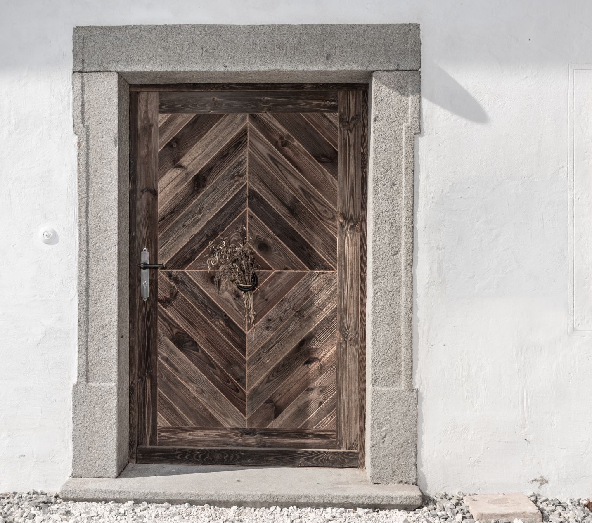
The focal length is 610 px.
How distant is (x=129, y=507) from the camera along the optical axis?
3.18 meters

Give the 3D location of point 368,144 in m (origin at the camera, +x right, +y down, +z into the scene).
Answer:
(0.42, -0.67, 3.50)

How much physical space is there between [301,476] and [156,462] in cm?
89

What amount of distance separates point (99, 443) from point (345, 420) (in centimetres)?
141

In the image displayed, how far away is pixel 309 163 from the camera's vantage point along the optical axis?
142 inches

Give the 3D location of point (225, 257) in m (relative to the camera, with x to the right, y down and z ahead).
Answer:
(-0.42, -0.02, 3.62)

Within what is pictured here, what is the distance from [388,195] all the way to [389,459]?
56.8 inches

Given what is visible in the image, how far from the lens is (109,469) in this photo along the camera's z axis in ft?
11.1

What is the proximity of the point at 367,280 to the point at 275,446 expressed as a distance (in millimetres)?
1134

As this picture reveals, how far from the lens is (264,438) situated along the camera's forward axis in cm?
363

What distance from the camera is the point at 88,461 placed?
3.37 metres

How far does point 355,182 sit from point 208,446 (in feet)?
5.90

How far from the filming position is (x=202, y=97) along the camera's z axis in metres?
3.60

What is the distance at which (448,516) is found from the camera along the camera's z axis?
3.13 meters

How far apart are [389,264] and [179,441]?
1639mm

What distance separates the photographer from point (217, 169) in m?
3.61

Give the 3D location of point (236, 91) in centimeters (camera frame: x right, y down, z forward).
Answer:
(-35, -100, 359)

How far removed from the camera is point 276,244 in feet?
11.9
